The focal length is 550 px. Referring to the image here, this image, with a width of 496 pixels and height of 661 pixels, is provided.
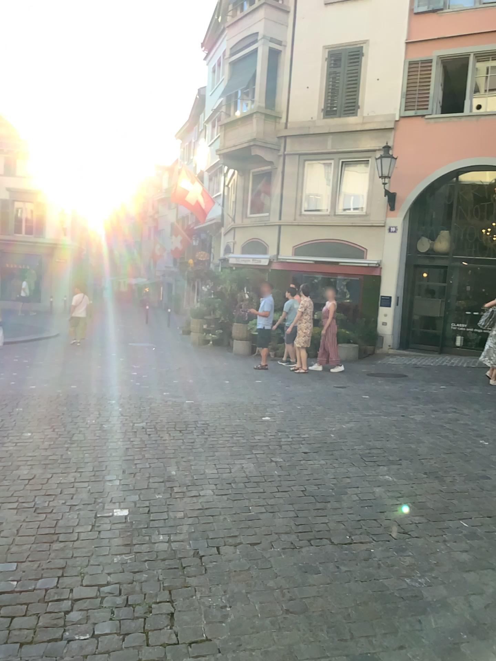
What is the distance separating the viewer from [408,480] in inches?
166

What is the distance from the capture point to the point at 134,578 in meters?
2.64

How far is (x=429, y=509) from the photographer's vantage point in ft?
12.0

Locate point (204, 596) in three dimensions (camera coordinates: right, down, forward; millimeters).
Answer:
(-193, 1230, 2492)

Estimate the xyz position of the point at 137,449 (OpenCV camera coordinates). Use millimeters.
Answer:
(-933, 1069, 4695)

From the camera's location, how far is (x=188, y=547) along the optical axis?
117 inches

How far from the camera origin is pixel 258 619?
2.32 m

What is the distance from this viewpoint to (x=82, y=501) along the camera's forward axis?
3578 mm

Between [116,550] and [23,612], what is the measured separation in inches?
25.0

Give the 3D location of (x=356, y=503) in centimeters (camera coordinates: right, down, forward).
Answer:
(73, 121, 371)

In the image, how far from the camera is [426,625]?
2.31m

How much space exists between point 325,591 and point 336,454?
2.29 meters

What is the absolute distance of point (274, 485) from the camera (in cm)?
400

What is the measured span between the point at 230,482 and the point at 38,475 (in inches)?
54.7

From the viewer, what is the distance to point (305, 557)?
2896 mm
